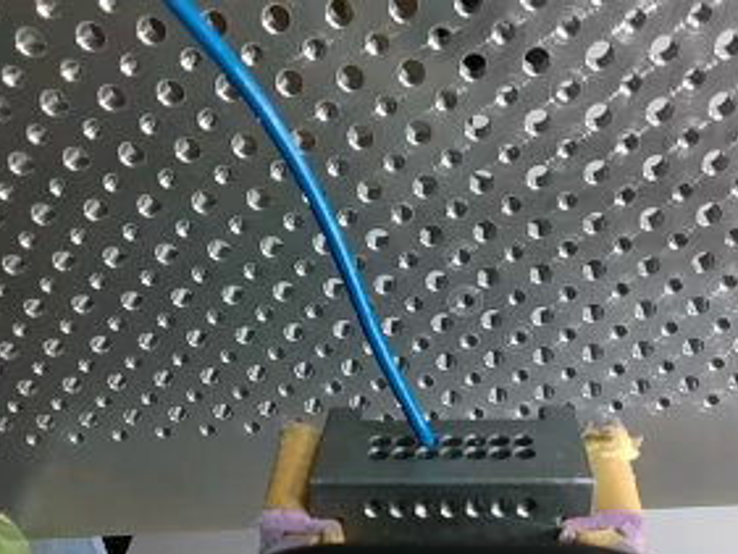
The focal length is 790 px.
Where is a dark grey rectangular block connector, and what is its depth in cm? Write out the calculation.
Location: (489, 487)
Opposite edges: (313, 473), (589, 473)
Apparent size = 589 - 313 = 276 px
True size ≈ 3.8 cm
Distance from the camera = focal length * true size / apparent size = 790 * 3.8 / 276 = 10.9 cm
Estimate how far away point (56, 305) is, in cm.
31.1
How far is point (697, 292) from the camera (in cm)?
30.2
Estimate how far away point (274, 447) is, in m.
0.357
